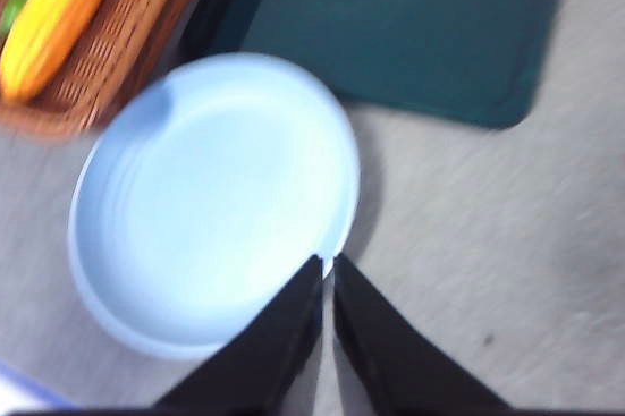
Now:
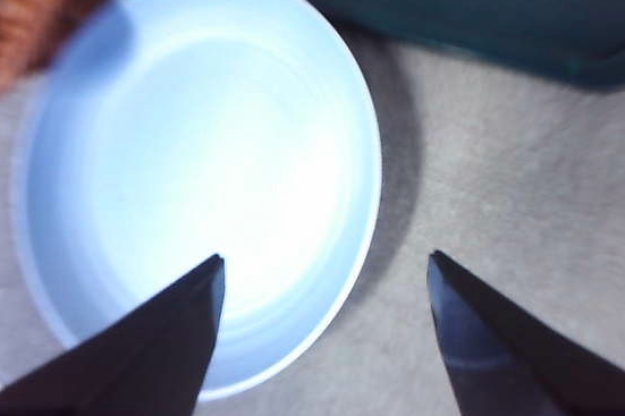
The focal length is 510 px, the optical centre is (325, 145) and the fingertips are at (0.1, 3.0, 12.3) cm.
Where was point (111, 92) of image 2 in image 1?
[156, 140]
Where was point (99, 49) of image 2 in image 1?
[148, 112]
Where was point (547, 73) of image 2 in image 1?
[460, 119]
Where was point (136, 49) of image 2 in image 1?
[175, 113]
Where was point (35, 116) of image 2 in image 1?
[96, 156]
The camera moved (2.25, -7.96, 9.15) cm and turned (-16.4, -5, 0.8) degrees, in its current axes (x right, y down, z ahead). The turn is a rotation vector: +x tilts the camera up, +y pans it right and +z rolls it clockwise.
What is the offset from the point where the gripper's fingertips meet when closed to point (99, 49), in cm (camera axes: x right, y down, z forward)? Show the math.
Same point in image 1: (148, 112)
Lens distortion: small
Corrected for the turn = (148, 112) rotated by (16.4, 5, -0.8) degrees = (186, -36)
Shift in x = 186 - 99 = 87 px
Pixels from centre = 186 - 325 = -139 px
Depth = (focal length * move right - pixels from centre * move ahead) / shift = (510 * 2.25 - (-139) * 9.15) / 87 = (1147.5 - (-1271.85)) / 87 = 2419.35 / 87 = 27.8 cm
Right of the camera = (x - centre x) * depth / focal length = (99 - 325) * 27.8 / 510 = -12.3 cm
Down from the camera = (y - centre y) * depth / focal length = (49 - 145) * 27.8 / 510 = -5.2 cm
From the fingertips = (right, down, depth) - fingertips = (-12.3, -5.2, 27.8) - (0.1, 3.0, 12.3) = (-12.4, -8.2, 15.5) cm
Between the fingers? no
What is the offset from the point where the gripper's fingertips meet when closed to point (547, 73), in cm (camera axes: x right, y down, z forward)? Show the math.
Same point in image 1: (460, 119)
Lens distortion: small
Corrected for the turn = (460, 119) rotated by (16.4, 5, -0.8) degrees = (517, -39)
Shift in y = -39 - 73 = -112 px
Pixels from centre = -39 - 145 = -184 px
Depth = (focal length * move down - pixels from centre * move ahead) / shift = (510 * (-7.96) - (-184) * 9.15) / (-112) = (-4059.6 - (-1683.6)) / (-112) = -2376 / (-112) = 21.2 cm
Right of the camera = (x - centre x) * depth / focal length = (547 - 325) * 21.2 / 510 = 9.2 cm
Down from the camera = (y - centre y) * depth / focal length = (73 - 145) * 21.2 / 510 = -3.0 cm
From the fingertips = (right, down, depth) - fingertips = (9.2, -3.0, 21.2) - (0.1, 3.0, 12.3) = (9.1, -6.0, 8.9) cm
Between the fingers? no
